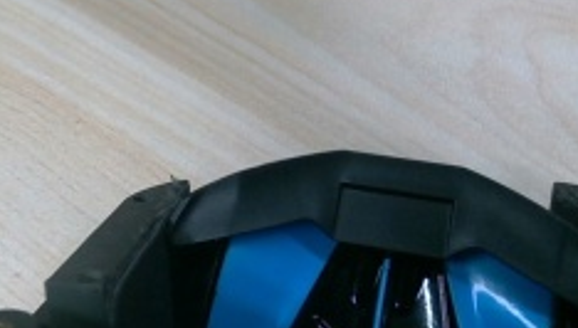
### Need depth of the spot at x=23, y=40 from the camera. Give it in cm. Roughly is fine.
Roughly 15 centimetres.

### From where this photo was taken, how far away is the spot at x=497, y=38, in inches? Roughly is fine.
I'd say 5 inches.

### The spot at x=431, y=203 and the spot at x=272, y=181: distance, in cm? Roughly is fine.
About 2 centimetres.

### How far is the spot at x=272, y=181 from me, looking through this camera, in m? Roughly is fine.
The camera is 0.08 metres from the spot at x=272, y=181.

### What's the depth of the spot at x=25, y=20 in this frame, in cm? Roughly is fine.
15 centimetres or so.

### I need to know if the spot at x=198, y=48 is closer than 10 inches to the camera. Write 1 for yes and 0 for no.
1

